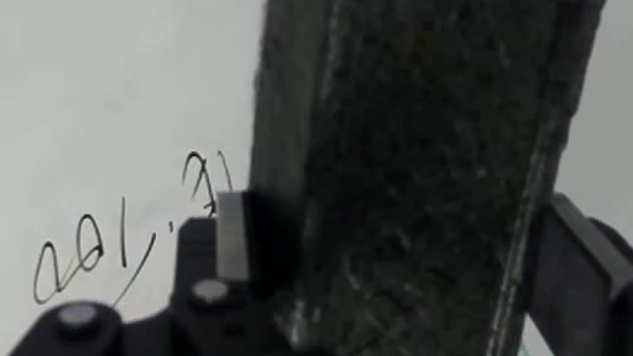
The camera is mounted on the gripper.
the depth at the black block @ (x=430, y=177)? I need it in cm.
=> 15.2
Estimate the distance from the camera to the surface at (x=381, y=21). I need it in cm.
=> 14.1
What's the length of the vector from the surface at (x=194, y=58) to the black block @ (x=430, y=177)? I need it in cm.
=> 27.0
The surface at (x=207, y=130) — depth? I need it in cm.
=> 40.1
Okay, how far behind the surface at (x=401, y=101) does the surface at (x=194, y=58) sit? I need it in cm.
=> 25.9
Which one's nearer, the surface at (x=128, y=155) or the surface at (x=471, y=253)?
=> surface at (x=471, y=253)
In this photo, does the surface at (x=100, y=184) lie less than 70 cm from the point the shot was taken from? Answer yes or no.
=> yes
